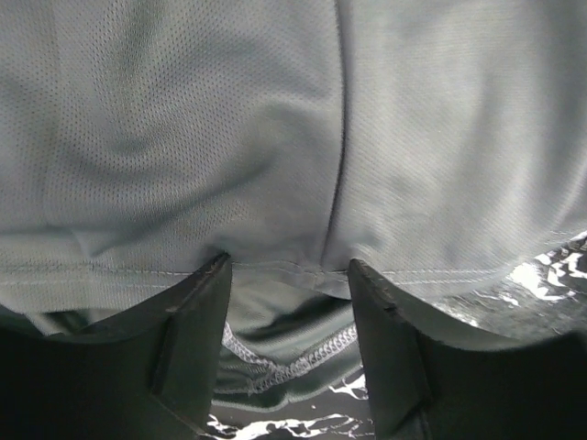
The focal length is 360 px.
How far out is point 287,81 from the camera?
0.399 ft

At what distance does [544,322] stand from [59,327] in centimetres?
26.9

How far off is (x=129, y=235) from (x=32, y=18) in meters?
0.08

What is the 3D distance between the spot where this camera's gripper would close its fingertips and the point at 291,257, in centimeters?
1.6

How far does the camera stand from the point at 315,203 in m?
0.15

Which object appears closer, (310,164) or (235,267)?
(310,164)

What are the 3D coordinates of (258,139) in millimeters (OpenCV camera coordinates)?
(-13, -31, 131)

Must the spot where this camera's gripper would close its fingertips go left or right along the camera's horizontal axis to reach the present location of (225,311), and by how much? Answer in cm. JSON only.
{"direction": "left", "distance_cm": 2.6}

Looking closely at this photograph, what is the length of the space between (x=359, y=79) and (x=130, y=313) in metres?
0.10

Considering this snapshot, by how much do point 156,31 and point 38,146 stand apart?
2.27 inches

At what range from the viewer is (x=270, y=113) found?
126mm

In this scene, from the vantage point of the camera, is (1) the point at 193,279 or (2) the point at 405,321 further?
(1) the point at 193,279

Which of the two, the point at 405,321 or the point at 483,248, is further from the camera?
the point at 483,248

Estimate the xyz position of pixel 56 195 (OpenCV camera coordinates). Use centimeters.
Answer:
(-8.7, -1.0, 13.0)

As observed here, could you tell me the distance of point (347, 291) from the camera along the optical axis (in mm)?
176

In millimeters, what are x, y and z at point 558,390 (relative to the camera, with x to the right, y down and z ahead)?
(28, 18, 38)

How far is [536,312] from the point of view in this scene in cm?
21.2

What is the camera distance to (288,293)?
0.579 ft

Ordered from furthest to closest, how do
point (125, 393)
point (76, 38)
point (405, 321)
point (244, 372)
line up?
point (244, 372), point (76, 38), point (405, 321), point (125, 393)

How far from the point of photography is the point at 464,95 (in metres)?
0.14

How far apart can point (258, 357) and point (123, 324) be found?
12.9cm

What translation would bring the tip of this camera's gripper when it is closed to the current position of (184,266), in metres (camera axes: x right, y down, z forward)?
(-0.046, -0.001, 0.006)

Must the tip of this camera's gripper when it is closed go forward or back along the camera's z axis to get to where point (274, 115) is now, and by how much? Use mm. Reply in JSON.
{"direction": "back", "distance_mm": 22}

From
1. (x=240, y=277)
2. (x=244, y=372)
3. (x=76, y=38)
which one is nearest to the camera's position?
(x=76, y=38)

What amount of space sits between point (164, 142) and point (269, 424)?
190 mm

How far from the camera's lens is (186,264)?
154 millimetres

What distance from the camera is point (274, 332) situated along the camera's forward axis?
0.616 ft
